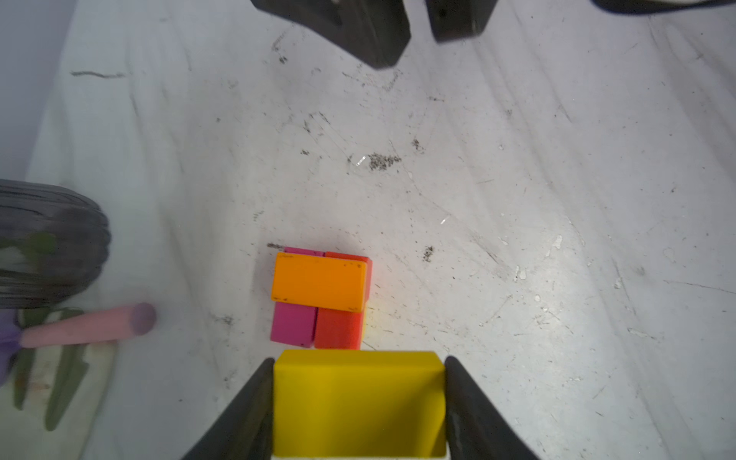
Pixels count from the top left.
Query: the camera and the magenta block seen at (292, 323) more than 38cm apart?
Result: no
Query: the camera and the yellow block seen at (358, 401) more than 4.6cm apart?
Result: yes
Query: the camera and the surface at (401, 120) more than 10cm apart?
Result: yes
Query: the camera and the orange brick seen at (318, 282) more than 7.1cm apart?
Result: yes
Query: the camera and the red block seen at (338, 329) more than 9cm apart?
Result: yes
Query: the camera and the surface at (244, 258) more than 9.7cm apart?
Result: yes
